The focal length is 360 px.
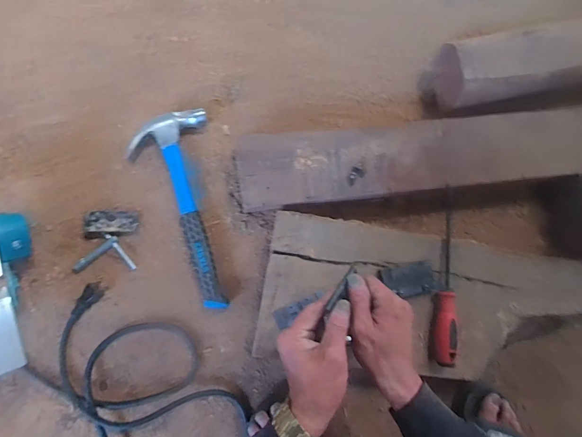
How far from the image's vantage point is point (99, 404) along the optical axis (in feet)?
1.768

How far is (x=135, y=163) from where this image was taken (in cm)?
58.2

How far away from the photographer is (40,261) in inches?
21.62

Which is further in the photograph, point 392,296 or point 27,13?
point 27,13

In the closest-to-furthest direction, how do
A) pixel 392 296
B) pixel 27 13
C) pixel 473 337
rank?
pixel 392 296, pixel 473 337, pixel 27 13

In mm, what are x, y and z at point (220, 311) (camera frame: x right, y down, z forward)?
(-114, 150, 577)

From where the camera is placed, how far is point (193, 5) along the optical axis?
63.3 cm

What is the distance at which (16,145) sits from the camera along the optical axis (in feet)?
1.856

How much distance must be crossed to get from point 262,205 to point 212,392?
0.997 feet

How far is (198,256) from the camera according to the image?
1.824 feet

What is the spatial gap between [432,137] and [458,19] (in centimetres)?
27.4

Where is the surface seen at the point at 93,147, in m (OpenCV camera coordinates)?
(-0.321, -0.115, 0.582)

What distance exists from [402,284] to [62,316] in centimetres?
51.4

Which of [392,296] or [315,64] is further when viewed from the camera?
[315,64]

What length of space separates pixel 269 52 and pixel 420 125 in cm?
29.5

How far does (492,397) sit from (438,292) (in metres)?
0.207

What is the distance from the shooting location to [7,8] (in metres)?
0.595

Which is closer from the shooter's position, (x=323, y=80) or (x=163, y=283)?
(x=163, y=283)

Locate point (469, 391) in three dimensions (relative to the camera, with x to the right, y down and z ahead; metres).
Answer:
(0.288, 0.279, 0.579)

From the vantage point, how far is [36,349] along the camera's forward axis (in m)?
0.536

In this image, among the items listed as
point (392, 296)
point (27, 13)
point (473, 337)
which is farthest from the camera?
point (27, 13)

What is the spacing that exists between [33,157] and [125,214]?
16.8 centimetres

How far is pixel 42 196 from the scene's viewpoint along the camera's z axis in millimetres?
556
